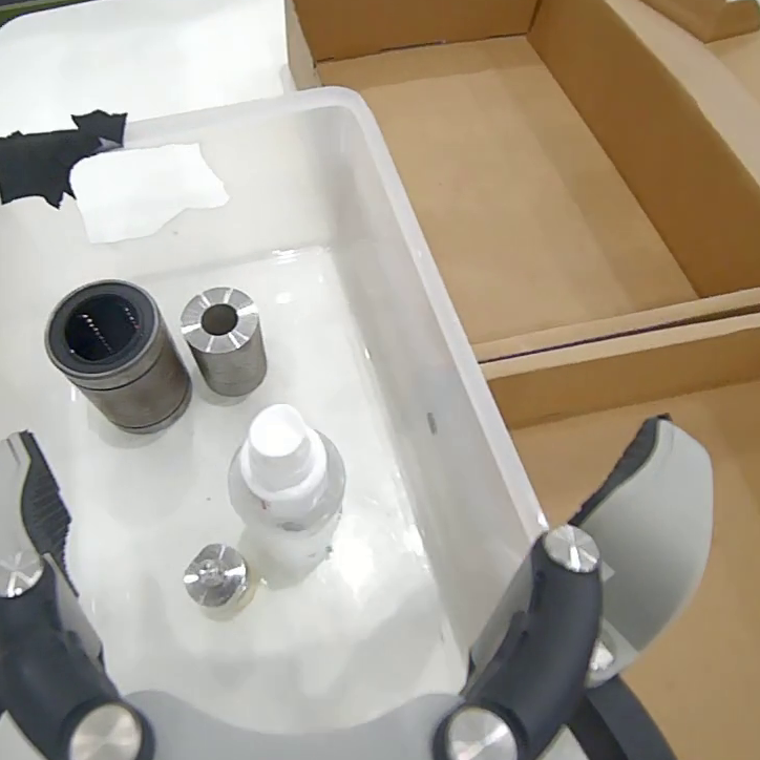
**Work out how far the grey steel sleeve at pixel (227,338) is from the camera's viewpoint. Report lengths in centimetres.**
That's 24.2 centimetres.

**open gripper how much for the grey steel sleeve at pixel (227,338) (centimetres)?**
I'd put it at 3.6 centimetres.

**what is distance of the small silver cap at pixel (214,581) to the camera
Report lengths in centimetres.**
20.2 centimetres, roughly.

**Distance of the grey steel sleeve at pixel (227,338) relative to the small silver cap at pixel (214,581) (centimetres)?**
Around 11.0 centimetres.

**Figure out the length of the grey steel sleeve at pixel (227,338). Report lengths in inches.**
close to 2.3 inches

